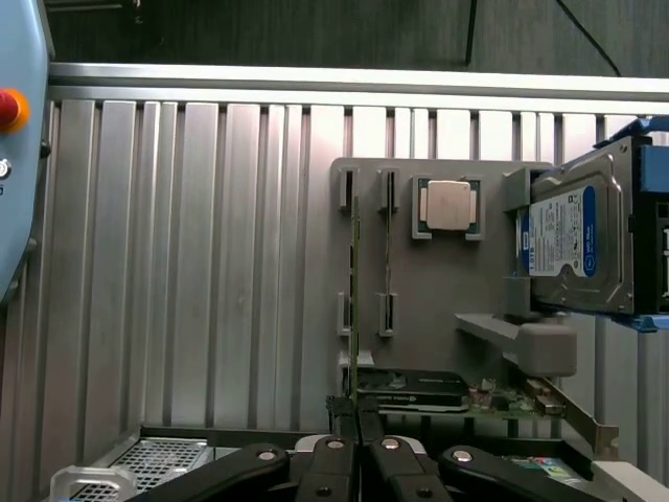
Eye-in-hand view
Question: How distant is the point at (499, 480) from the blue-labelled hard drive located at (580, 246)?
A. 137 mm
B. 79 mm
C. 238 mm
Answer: C.

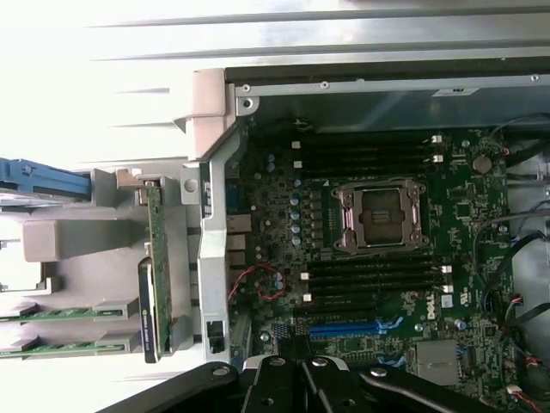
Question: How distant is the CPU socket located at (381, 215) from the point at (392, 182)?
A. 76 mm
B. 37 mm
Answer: B.

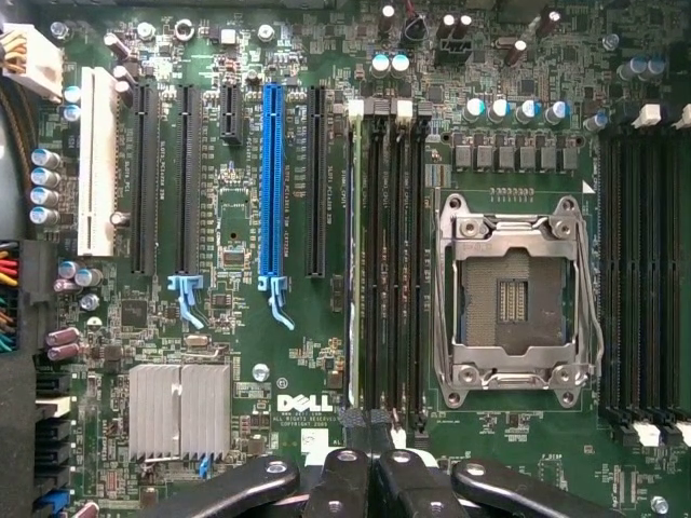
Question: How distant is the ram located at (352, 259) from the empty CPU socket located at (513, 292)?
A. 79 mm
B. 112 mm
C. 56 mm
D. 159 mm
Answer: A.

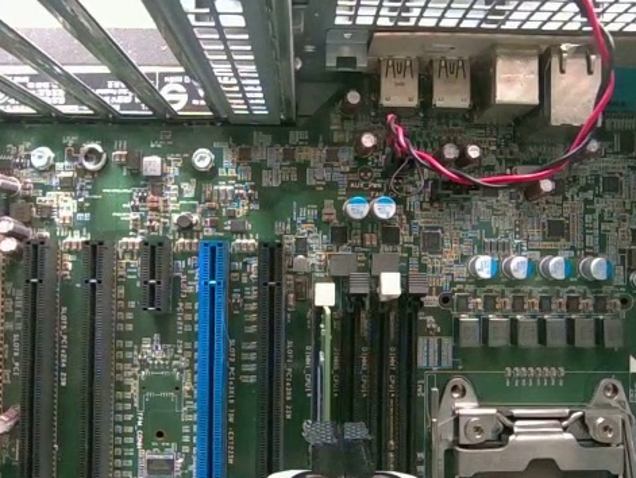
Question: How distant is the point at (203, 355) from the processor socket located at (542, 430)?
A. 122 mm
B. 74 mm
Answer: A.

